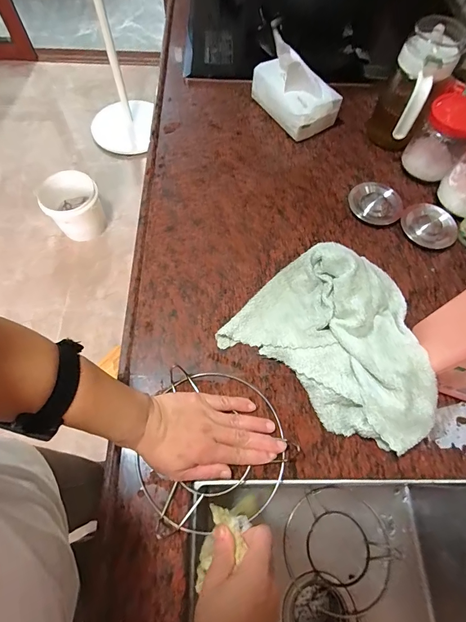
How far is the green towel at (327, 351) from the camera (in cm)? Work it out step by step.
Edges: (256, 293), (433, 427)
True size ≈ 27.9 cm
Apparent size = √((433 - 256)² + (427 - 293)²) = 222 px
Focal length ≈ 330 px
Depth = focal length × true size / apparent size = 330 × 27.9 / 222 = 41.5 cm
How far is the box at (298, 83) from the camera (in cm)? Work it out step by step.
Edges: (273, 29), (298, 141)
True size ≈ 20.2 cm
Apparent size = √((298 - 273)² + (141 - 29)²) = 115 px
Depth = focal length × true size / apparent size = 330 × 20.2 / 115 = 58.0 cm
